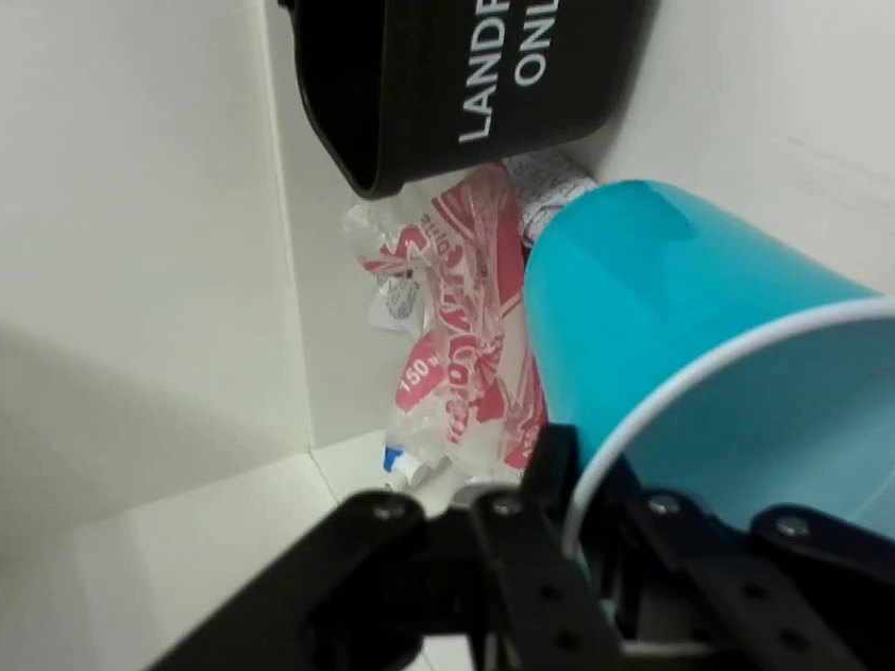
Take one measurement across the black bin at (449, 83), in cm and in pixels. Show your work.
True size ≈ 19.6 cm
Edge pixels: (303, 98), (618, 98)
Apparent size = 618 - 303 = 315 px
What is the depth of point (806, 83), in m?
0.345
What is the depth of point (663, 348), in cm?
13.9
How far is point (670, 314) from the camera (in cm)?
14.6
